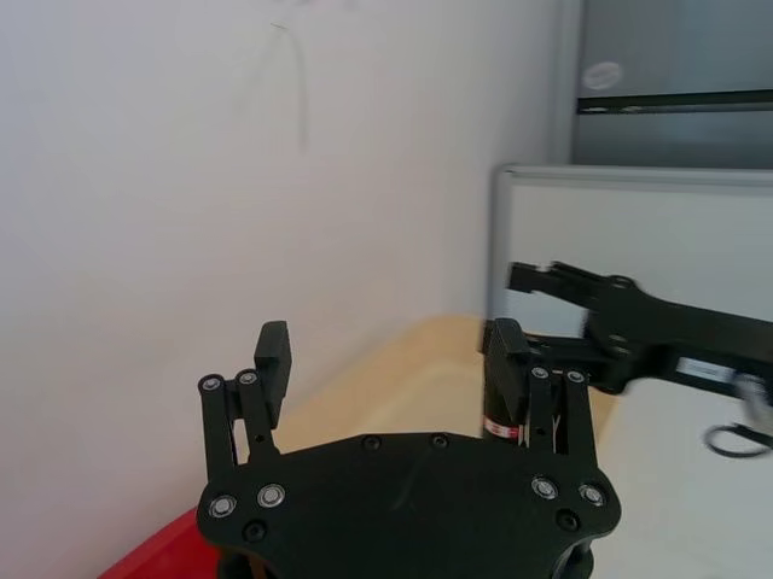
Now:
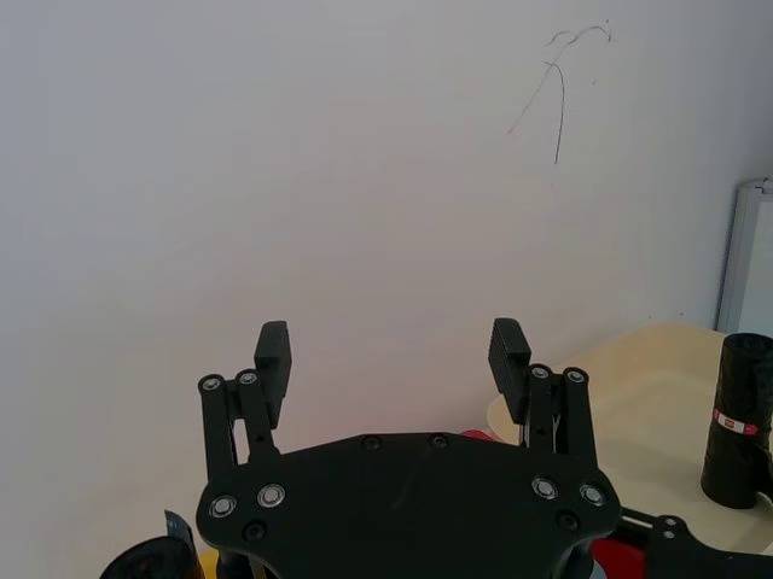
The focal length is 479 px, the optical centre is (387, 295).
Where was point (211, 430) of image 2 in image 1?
on the gripper
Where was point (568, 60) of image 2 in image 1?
[302, 26]
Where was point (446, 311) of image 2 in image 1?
[177, 341]
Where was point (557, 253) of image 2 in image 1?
[318, 253]
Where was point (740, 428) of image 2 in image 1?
[505, 432]
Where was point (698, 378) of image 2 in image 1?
[472, 367]
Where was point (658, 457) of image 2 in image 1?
hidden
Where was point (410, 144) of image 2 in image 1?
[76, 120]
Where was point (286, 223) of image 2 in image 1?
out of view
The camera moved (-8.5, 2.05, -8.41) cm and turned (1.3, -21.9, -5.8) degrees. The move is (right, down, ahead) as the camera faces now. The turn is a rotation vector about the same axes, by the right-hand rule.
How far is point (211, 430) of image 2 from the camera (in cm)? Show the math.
Same point in image 1: it moves with the camera, so can't triangulate
Estimated depth ≈ 13.7 cm
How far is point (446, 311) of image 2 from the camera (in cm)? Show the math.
Same point in image 1: (177, 341)
Lens distortion: small
With the camera's turn undone = (177, 341) rotated by (-1.3, 21.9, 5.8) degrees = (368, 337)
Disparity in x = 368 − 446 = -78 px
Pixels from centre = 368 − 387 = -19 px
Depth = (focal length × move right − pixels from centre × move ahead) ÷ disparity = (479 × (-8.5) − (-19) × (-8.41)) ÷ (-78) = (-4071.5 − 159.79) ÷ (-78) = -4231.29 ÷ (-78) = 54.2 cm
